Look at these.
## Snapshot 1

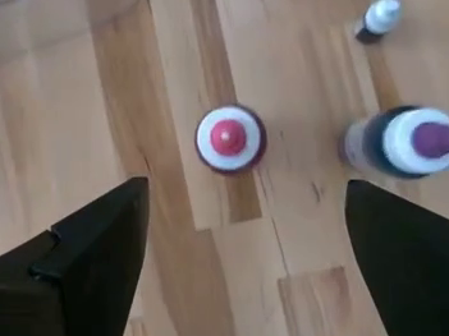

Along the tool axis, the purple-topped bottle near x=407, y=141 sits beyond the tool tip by 62 mm.
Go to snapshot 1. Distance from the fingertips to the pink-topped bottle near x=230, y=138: 64 mm.
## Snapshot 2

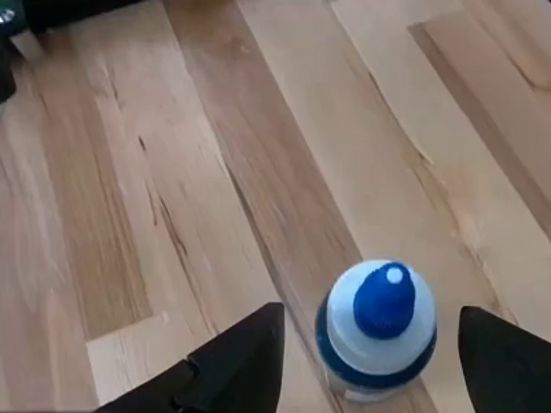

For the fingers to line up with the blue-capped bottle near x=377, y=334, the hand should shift 2 mm to the left.
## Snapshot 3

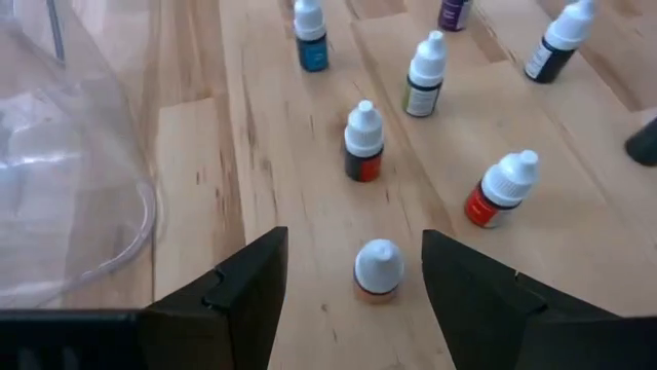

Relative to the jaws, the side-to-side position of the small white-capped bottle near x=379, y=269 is 6 mm to the right.
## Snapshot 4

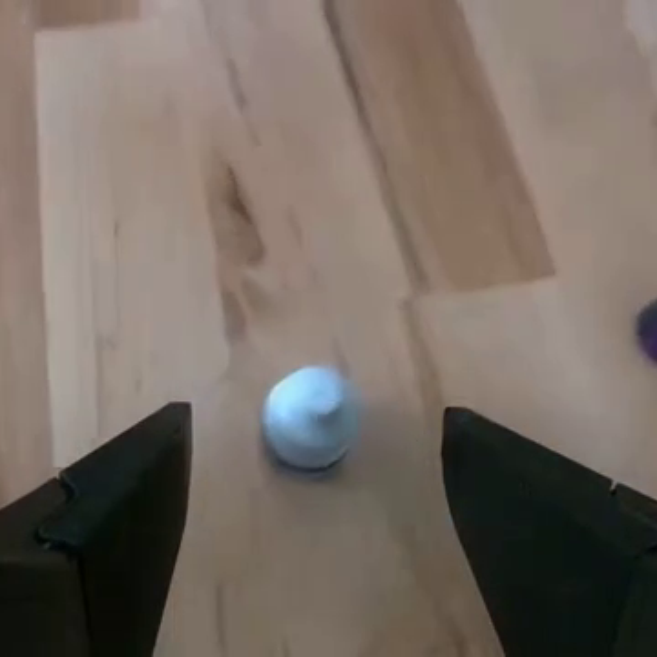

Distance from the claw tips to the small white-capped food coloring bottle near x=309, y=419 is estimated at 8 mm.
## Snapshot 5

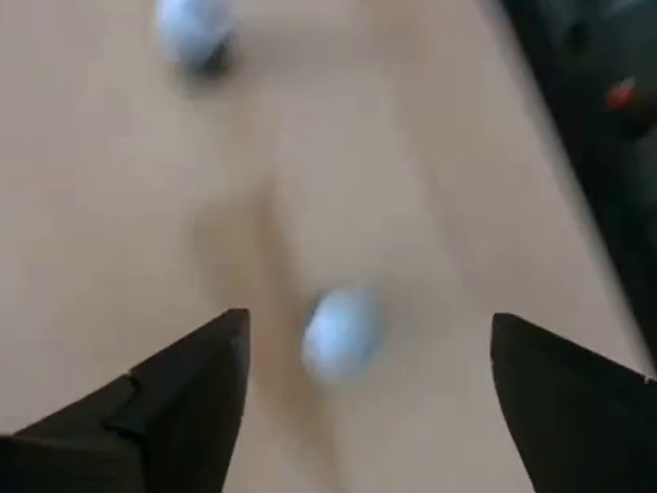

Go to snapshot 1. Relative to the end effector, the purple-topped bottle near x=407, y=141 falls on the right.
